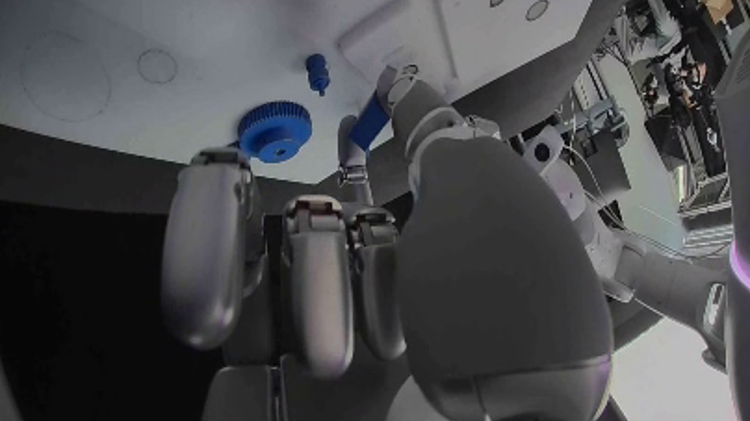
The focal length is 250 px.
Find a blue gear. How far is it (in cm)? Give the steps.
Position in the image: (273, 132)
Endpoints: (274, 102), (274, 162)
Apparent size = 162 - 102 = 60 px
Physical size: about 4.4 cm
Distance from the camera = focal length * physical size / apparent size = 250 * 4.4 / 60 = 18.3 cm
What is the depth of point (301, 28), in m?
0.125
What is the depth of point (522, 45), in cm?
22.7
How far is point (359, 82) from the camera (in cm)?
19.4
